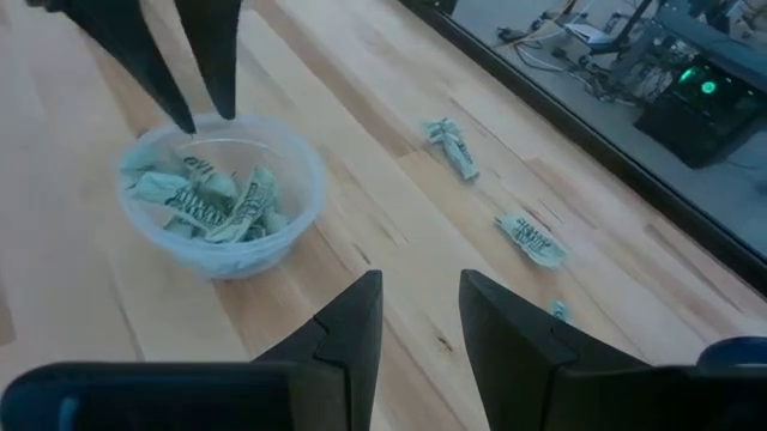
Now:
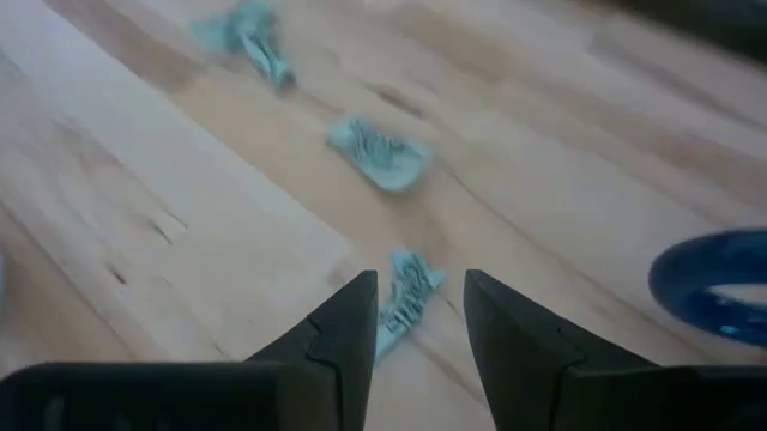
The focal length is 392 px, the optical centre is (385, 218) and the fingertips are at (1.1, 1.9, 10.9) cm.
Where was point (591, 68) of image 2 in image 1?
[647, 242]
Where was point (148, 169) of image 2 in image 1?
[380, 196]
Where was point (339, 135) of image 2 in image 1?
[508, 223]
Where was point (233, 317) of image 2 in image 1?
[431, 298]
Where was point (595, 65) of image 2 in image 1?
[649, 240]
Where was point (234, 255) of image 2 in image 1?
[438, 269]
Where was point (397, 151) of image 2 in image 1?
[545, 246]
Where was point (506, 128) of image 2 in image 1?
[601, 257]
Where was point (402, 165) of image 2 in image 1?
[547, 255]
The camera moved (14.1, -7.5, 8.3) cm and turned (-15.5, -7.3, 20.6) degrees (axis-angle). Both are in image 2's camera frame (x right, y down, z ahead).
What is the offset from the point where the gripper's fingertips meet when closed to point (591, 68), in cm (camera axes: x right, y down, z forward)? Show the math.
Same point in image 1: (647, 242)
Lens distortion: small
Without the rotation = (647, 242) rotated by (15.5, 7.3, -20.6) degrees = (714, 13)
Shift in x = 714 - 591 = 123 px
Pixels from centre = 714 - 385 = 329 px
Depth = (focal length * move right - pixels from centre * move ahead) / shift = (392 * 14.1 - 329 * 8.3) / 123 = (5527.2 - 2730.7) / 123 = 2796.5 / 123 = 22.7 cm
Right of the camera = (x - centre x) * depth / focal length = (591 - 385) * 22.7 / 392 = 11.9 cm
Down from the camera = (y - centre y) * depth / focal length = (68 - 218) * 22.7 / 392 = -8.7 cm
Offset = (right, down, depth) - fingertips = (11.9, -8.7, 22.7) - (1.1, 1.9, 10.9) = (10.8, -10.6, 11.8) cm
Would the fingertips close on that exact spot? no
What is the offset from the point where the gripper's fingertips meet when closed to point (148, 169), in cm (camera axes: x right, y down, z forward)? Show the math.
Same point in image 1: (380, 196)
Lens distortion: small
Without the rotation = (380, 196) rotated by (15.5, 7.3, -20.6) degrees = (403, 81)
Shift in x = 403 - 148 = 255 px
Pixels from centre = 403 - 385 = 18 px
Depth = (focal length * move right - pixels from centre * move ahead) / shift = (392 * 14.1 - 18 * 8.3) / 255 = (5527.2 - 149.4) / 255 = 5377.8 / 255 = 21.1 cm
Right of the camera: about -12.9 cm
Down from the camera: about -2.7 cm
Offset = (right, down, depth) - fingertips = (-12.9, -2.7, 21.1) - (1.1, 1.9, 10.9) = (-14.0, -4.6, 10.2) cm
Would the fingertips close on that exact spot? no
